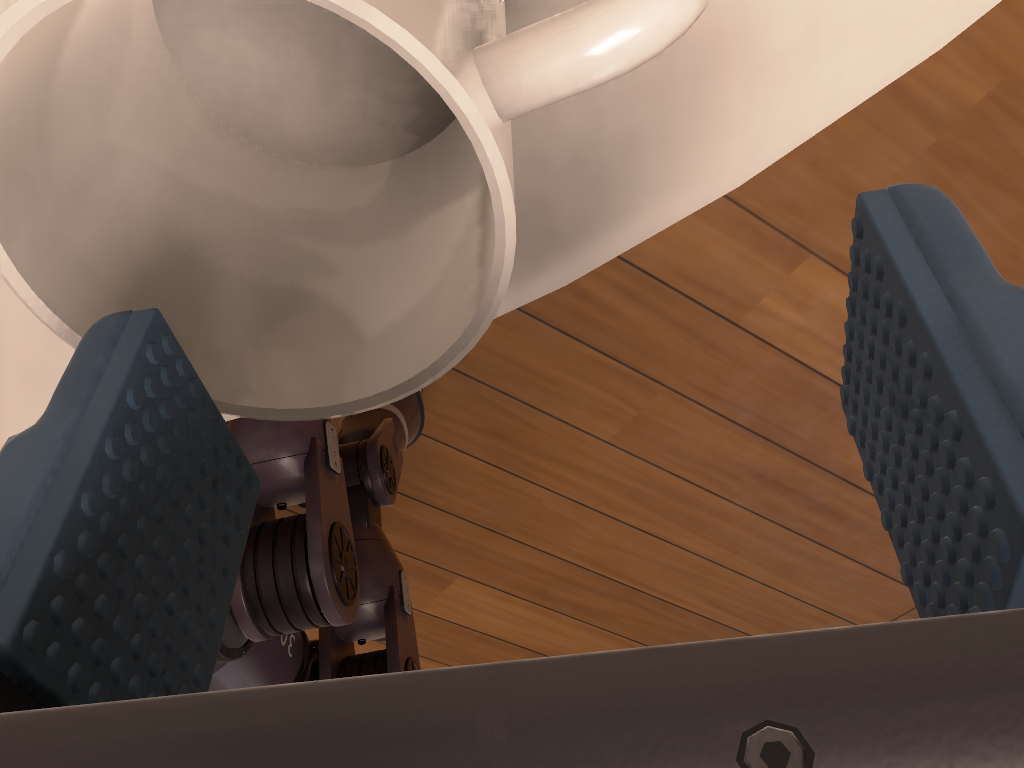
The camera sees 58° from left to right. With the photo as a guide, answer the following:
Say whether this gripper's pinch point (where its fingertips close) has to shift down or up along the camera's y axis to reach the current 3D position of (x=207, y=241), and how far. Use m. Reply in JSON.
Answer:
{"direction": "up", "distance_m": 0.024}

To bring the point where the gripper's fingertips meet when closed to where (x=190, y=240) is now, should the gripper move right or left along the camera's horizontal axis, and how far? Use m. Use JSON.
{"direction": "left", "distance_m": 0.062}

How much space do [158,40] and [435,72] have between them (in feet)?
0.333

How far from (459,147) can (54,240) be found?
0.264ft

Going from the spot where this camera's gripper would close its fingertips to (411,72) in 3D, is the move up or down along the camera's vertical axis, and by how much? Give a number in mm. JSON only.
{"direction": "up", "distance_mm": 62}

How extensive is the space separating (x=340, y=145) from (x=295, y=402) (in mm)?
75

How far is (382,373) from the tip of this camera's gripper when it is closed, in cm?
3.5

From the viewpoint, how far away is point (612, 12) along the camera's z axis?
0.400 ft

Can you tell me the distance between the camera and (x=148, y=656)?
4.35 inches

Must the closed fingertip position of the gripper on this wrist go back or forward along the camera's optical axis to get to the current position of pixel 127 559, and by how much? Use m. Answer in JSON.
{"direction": "back", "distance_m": 0.022}

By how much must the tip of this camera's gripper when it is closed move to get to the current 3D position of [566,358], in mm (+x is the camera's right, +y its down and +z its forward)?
(75, -32, 1145)

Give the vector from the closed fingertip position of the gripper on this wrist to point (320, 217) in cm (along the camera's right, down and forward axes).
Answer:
(-4.2, -3.2, 6.5)

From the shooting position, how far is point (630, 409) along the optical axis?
1.346 meters

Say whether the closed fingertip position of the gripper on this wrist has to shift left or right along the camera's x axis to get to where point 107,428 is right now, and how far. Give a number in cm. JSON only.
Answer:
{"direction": "left", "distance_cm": 4.8}

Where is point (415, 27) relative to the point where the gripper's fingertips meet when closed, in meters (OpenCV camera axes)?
(-0.013, -0.041, -0.016)

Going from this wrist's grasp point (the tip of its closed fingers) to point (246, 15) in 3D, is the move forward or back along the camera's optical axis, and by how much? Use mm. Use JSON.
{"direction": "forward", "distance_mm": 55}

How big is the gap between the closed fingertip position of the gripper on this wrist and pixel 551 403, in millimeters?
1208

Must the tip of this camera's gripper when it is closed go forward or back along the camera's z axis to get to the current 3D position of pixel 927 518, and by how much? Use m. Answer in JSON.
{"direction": "back", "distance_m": 0.029}

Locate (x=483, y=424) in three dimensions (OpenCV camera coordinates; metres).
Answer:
(-0.042, 0.060, 1.368)

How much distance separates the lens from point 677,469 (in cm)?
143.9
